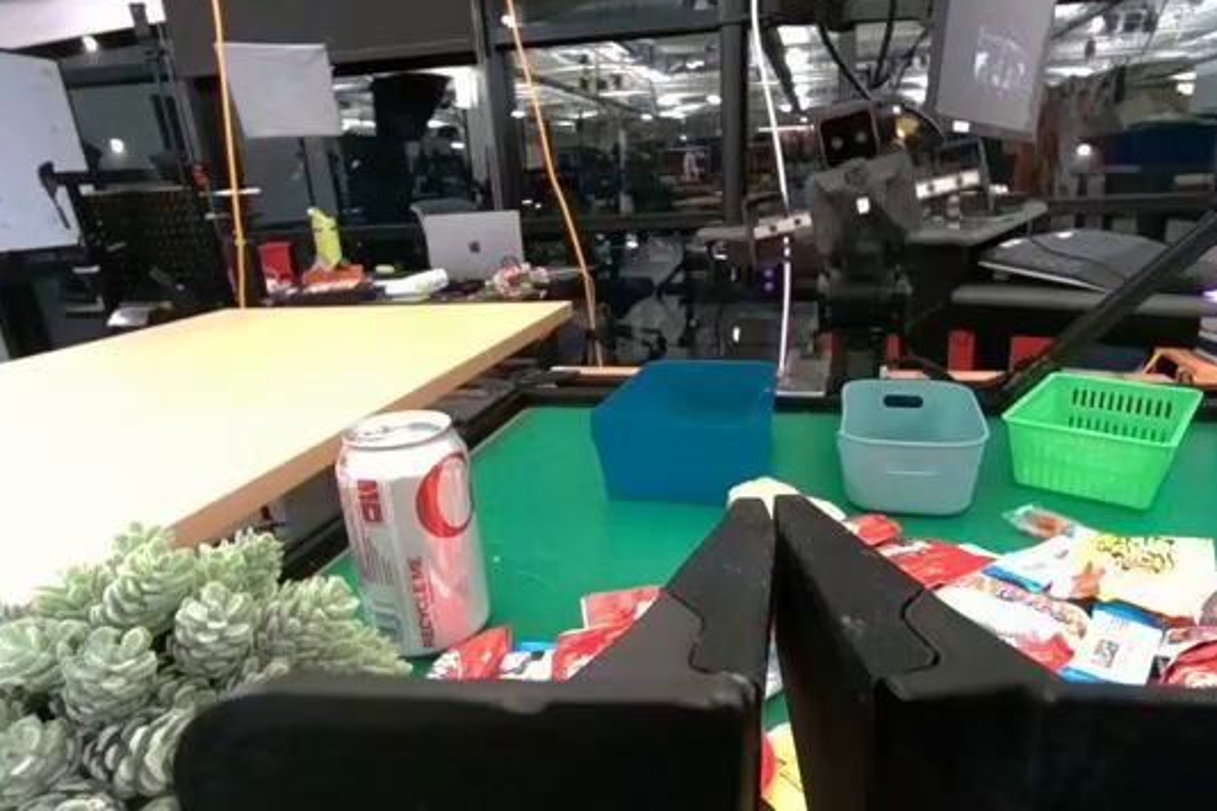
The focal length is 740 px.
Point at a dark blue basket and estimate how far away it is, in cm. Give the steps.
Position in the image: (709, 454)
Endpoints: (593, 428), (770, 434)
Span in pixels = √((770 - 593)² + (434 - 428)²) = 177 px
True span ≈ 13.6 cm
Distance = focal length × true span / span in pixels = 740 × 13.6 / 177 = 56.9 cm
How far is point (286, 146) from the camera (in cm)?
327.3
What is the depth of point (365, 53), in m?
3.153
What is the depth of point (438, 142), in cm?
328.1
